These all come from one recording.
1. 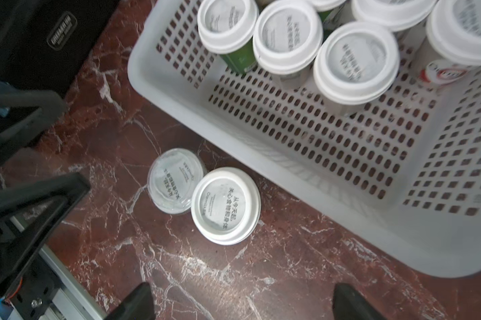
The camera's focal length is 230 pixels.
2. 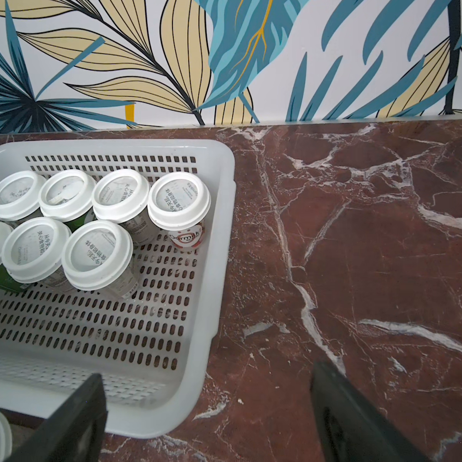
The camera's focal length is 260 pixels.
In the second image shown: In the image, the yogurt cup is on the left.
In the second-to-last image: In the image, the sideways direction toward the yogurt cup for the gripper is right.
